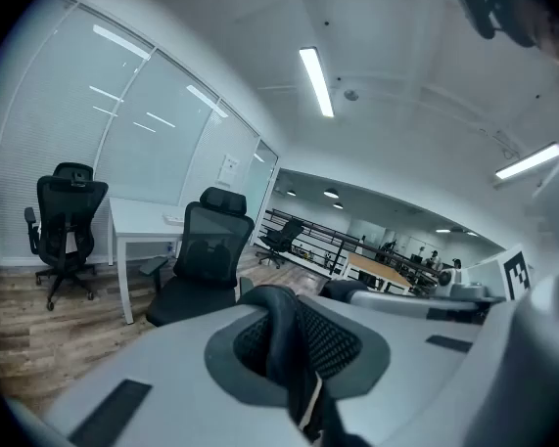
Prompt: what is distance of point (x=200, y=140) to the camera
Response: Estimated at 1.69 m.

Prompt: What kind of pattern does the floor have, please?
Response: Wood-grain planks

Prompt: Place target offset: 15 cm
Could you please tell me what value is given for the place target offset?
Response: The place target offset is given as 15 cm.

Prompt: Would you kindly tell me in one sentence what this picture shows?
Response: It shows a fisheye view of a bright indoor workspace with dark office chairs, a pale desk by a glass partition, and a railing in the background.

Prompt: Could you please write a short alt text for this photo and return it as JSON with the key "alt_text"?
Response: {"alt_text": "Wide-angle view of an office with black swivel chairs, a white desk and frosted glass panels"}

